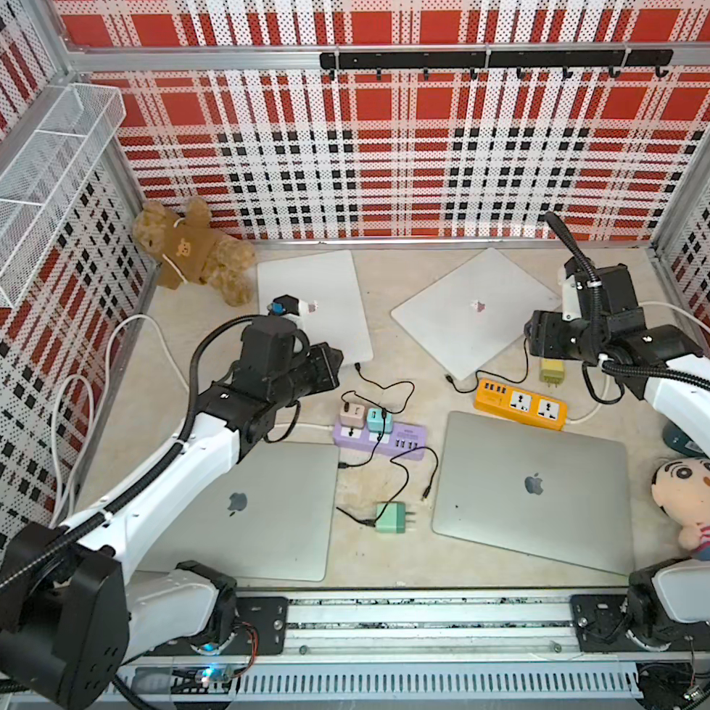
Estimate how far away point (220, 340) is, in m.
0.731
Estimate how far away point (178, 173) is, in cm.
112.5
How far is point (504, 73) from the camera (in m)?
0.964
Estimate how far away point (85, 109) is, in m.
0.923
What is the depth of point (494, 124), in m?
1.053
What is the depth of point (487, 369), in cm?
102.3
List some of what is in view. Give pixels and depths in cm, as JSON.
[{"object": "green charger adapter", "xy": [394, 516], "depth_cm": 82.8}, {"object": "black charger cable", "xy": [399, 457], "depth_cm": 87.9}, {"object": "white wire mesh shelf", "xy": [4, 233], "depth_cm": 72.5}, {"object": "silver apple laptop", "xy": [538, 490], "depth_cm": 86.2}, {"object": "purple power strip", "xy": [402, 439], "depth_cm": 90.2}, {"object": "brown teddy bear", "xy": [186, 247], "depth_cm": 111.7}]
